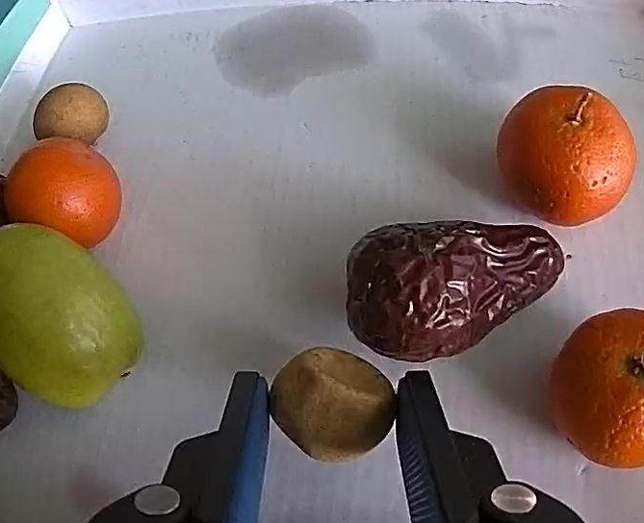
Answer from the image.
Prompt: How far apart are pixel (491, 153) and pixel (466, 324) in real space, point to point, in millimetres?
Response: The estimated distance from pixel (466, 324) to pixel (491, 153) is 70 mm.

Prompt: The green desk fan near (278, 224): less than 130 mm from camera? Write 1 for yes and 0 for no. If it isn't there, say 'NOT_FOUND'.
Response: NOT_FOUND

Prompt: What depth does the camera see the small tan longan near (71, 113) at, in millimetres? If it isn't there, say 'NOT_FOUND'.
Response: The distance from the camera to the small tan longan near (71, 113) is 174 mm.

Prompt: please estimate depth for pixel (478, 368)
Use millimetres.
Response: The range from the camera to pixel (478, 368) is 141 mm.

